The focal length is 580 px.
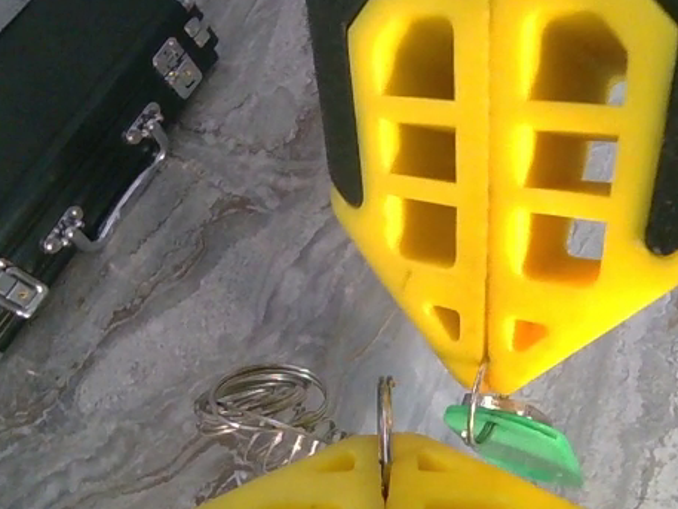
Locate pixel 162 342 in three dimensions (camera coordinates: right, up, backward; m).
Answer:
(-0.108, -0.054, -0.364)

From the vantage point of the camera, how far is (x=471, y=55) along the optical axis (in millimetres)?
67

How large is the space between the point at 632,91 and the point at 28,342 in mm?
430

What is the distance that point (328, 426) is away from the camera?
0.964 feet

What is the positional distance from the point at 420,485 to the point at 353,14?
0.061 meters

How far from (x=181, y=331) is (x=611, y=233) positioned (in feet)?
1.069

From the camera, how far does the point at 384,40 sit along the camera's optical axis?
0.074 meters

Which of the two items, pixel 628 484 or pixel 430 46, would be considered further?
pixel 628 484

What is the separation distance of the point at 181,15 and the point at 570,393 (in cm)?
37.6

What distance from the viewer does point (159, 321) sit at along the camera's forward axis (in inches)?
14.67

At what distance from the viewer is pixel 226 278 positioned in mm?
370

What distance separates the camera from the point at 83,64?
0.436 metres

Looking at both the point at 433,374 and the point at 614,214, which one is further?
the point at 433,374

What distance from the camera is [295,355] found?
1.059 feet

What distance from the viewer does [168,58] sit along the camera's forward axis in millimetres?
436

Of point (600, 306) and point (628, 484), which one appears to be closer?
point (600, 306)

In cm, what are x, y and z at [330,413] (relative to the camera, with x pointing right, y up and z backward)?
(-0.4, -8.1, -29.8)

